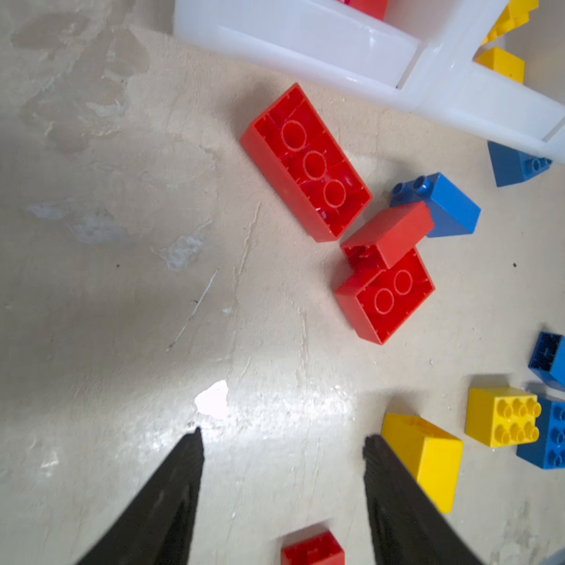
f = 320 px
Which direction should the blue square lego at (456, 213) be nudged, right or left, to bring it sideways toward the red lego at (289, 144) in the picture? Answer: Left
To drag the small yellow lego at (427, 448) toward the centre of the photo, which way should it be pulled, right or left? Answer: Left
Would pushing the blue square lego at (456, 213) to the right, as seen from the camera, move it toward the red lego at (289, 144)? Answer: No
